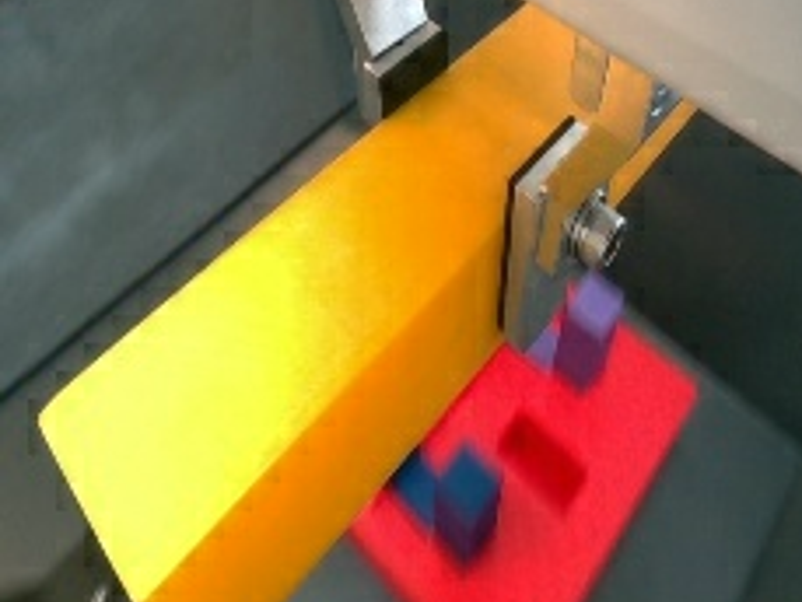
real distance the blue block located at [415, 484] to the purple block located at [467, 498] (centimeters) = 8.0
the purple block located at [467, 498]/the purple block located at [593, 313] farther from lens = purple block located at [593, 313]
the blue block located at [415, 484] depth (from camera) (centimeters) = 39.2
